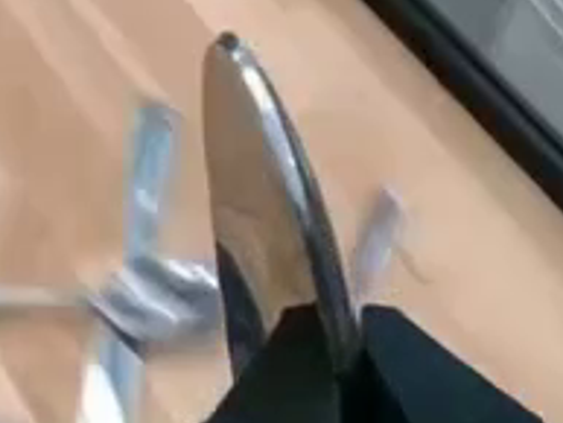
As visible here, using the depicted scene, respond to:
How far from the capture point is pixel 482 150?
52.0cm

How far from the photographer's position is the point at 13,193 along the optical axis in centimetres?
43.7

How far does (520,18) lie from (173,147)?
1349mm

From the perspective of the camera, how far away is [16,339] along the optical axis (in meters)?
0.396

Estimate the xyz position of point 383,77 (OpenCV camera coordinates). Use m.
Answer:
(0.057, -0.076, 0.537)

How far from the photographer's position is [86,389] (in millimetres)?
390

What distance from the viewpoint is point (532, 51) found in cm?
168.7

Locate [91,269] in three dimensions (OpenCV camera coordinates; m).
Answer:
(-0.085, 0.026, 0.424)

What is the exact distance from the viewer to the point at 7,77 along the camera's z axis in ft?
1.565

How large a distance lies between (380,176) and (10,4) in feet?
0.719

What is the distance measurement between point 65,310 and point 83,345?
0.019 m

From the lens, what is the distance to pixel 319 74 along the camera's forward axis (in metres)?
0.527

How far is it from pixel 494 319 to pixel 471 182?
0.082 meters

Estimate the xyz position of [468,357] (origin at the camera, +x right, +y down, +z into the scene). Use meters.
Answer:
(0.086, 0.067, 0.441)

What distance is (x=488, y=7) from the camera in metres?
1.922

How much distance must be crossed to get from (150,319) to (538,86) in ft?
4.685

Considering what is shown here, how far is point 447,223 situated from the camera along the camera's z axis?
485 mm
